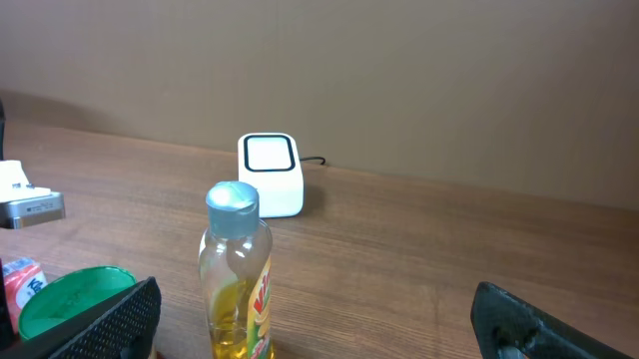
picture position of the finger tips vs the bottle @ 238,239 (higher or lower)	Lower.
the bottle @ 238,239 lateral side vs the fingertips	Left.
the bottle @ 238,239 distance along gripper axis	8.9 centimetres.
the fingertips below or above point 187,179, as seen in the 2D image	Below.
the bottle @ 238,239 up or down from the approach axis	Down.
